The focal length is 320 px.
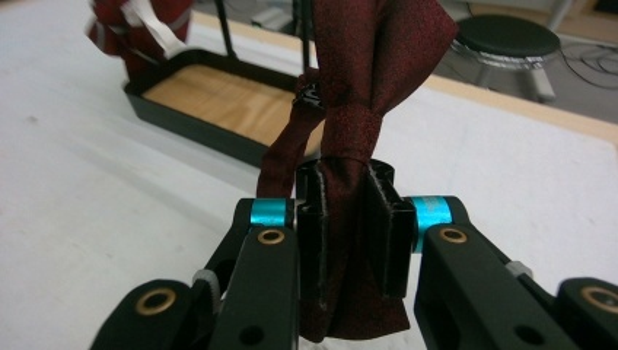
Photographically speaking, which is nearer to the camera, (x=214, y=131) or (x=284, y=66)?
(x=214, y=131)

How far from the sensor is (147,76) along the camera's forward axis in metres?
0.31

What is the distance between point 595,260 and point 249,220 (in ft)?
0.80

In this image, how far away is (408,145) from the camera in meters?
0.28

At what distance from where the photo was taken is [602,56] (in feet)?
5.83

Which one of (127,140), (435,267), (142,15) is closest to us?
(435,267)

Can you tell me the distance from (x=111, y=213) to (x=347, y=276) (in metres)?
0.21

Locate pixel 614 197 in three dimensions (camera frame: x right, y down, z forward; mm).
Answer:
(236, 18, 243)

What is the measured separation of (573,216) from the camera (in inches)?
9.08

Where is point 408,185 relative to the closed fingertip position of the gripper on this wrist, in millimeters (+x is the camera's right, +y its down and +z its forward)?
(70, 2, 137)

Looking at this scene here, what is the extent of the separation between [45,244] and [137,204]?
0.195ft

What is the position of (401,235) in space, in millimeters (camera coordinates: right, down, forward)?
(22, 14, 75)

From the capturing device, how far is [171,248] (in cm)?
20.9

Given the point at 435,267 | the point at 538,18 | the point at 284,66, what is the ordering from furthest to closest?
the point at 538,18 > the point at 284,66 > the point at 435,267

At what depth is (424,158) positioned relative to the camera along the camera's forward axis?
270mm

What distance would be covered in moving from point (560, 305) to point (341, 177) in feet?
0.17

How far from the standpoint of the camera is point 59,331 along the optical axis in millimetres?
174

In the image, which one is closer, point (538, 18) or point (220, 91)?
point (220, 91)

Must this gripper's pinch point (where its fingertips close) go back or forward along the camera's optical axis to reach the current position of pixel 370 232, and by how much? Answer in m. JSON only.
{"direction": "back", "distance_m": 0.027}

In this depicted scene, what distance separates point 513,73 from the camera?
1606mm

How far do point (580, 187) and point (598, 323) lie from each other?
26.8cm

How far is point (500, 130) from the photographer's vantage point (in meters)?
0.30

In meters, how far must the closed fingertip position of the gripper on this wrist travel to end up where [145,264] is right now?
0.15

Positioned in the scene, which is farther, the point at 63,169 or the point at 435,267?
the point at 63,169

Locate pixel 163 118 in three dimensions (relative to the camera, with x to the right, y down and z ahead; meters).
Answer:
(-0.128, -0.049, 0.279)

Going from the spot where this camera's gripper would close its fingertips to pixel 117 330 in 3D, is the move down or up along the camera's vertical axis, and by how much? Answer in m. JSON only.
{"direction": "down", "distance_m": 0.017}

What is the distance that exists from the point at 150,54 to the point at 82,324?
23.4 centimetres
